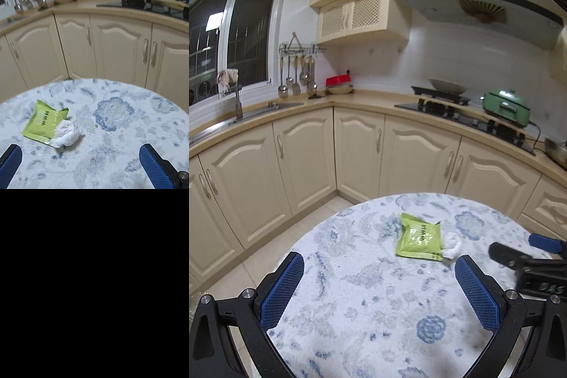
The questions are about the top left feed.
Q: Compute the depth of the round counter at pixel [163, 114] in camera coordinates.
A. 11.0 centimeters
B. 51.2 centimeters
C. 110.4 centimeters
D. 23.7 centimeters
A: D.
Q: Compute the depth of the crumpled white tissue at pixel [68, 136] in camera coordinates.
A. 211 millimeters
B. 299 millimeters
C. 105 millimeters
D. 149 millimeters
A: A.
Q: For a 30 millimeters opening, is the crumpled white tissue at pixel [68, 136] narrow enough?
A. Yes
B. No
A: B.
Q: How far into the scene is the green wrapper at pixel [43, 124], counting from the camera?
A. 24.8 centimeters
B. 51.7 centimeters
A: A.
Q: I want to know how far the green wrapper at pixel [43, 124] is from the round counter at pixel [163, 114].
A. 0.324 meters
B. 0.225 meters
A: B.
